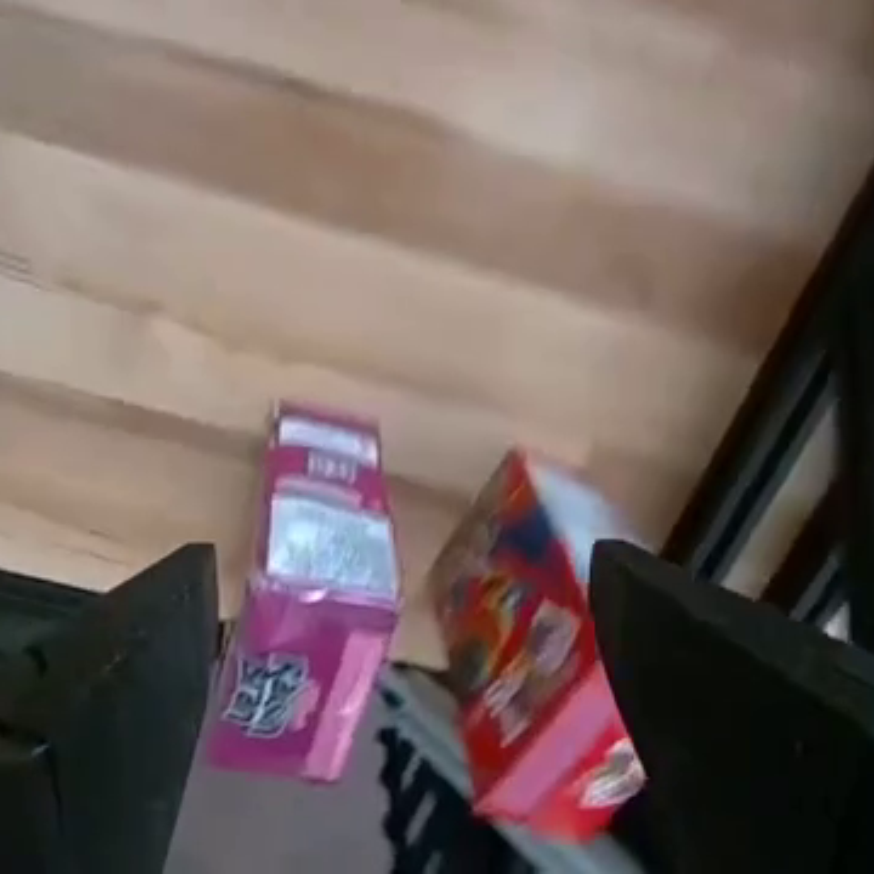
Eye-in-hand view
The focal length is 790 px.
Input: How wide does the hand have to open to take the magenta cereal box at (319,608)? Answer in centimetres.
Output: Around 4.0cm.
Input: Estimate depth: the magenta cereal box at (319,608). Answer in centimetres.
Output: Around 20.6cm.
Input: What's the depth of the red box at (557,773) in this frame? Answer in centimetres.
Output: Around 22.6cm.
